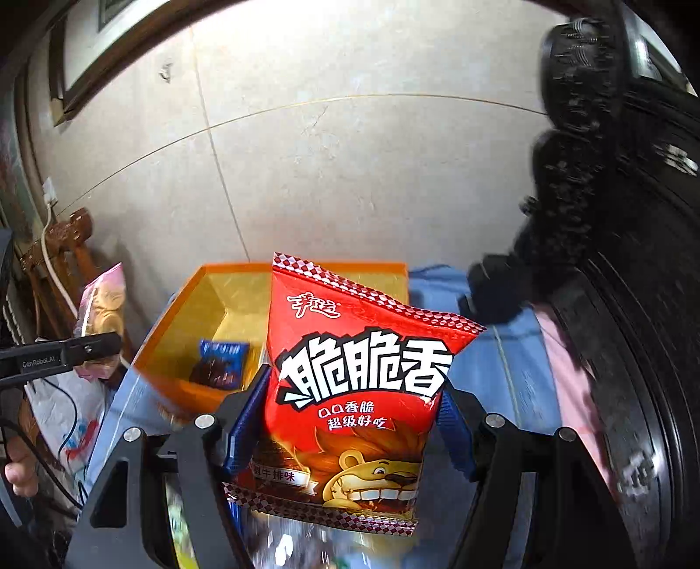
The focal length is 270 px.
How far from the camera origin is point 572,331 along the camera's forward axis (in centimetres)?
29.1

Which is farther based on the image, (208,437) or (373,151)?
(373,151)

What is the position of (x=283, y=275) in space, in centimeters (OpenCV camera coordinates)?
(-2.7, -0.8, 10.4)

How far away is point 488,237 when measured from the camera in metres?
0.395

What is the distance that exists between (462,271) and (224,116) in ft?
1.508

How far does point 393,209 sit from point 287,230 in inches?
6.81

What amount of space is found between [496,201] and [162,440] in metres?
0.449

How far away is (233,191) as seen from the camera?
15.00 inches

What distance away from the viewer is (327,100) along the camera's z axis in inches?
11.14

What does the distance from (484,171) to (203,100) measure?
1.407ft

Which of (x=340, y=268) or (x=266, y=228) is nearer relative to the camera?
(x=340, y=268)

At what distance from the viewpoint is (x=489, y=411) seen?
0.962 ft

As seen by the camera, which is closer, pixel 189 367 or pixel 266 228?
pixel 189 367

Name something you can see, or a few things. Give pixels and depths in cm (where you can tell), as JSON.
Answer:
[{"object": "orange box", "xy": [184, 324], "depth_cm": 36.0}, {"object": "red crisp packet", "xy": [363, 394], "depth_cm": 9.1}, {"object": "blue-and-brown snack packet", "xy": [221, 361], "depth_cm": 35.7}, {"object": "biscuit bag", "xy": [103, 307]}]

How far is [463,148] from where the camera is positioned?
30.8 cm

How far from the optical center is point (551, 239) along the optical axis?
289 millimetres

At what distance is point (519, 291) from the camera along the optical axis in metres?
0.350

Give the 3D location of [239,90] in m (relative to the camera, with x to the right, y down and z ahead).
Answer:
(-0.155, -0.288, 0.268)
